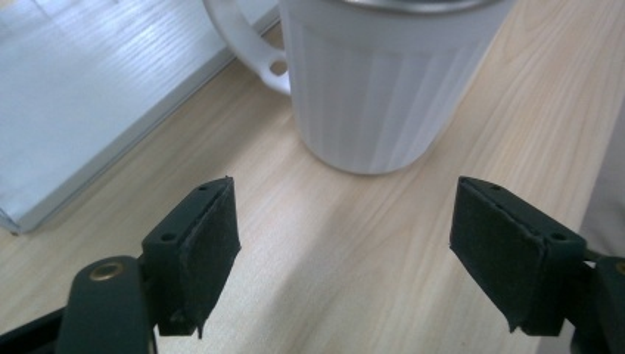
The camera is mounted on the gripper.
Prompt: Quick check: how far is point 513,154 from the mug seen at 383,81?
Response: The distance is about 11.9 cm.

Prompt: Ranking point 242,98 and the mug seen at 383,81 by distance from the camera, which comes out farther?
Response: I'd go with point 242,98.

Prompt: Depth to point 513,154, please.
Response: Maybe 18.2 cm.

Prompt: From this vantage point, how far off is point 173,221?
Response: Approximately 7.3 cm.

